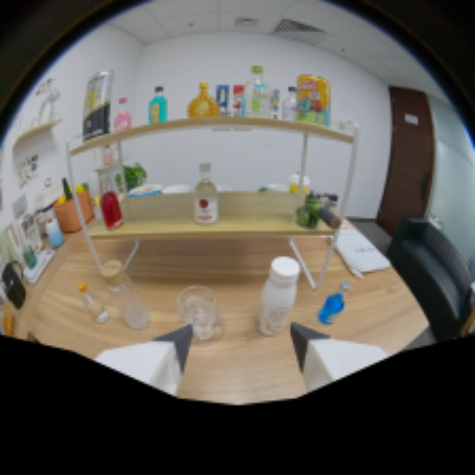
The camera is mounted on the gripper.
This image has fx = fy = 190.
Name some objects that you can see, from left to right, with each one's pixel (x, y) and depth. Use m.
red liquid bottle: [111, 208], 0.271 m
white plastic bottle: [134, 312], 0.259 m
teal bottle: [157, 109], 0.274 m
clear drinking glass: [198, 308], 0.299 m
yellow glass bottle: [202, 104], 0.288 m
clear liquor bottle: [206, 198], 0.276 m
wooden two-tier shelf: [253, 215], 0.344 m
clear liquor bottle: [257, 98], 0.202 m
white plastic bottle: [278, 295], 0.236 m
white plastic bottle: [289, 109], 0.288 m
small blue bottle: [331, 306], 0.289 m

